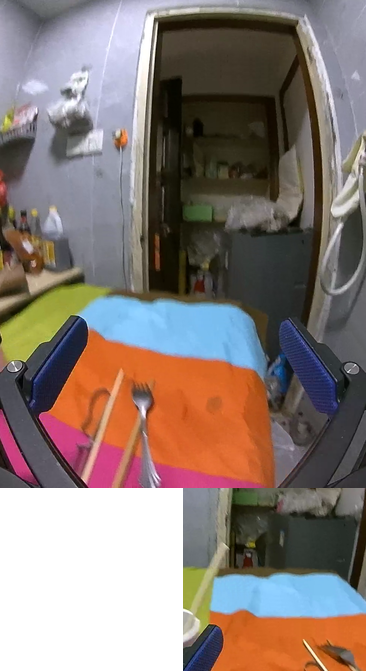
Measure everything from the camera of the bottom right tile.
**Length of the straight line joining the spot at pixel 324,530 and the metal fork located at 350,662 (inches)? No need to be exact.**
41 in

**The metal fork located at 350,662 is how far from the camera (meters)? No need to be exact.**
0.26 m

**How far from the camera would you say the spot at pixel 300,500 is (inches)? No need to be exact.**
48 in

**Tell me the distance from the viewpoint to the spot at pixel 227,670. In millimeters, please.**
245 mm

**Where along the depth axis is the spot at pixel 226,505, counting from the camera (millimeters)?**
700 mm

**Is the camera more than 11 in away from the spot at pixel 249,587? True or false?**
True

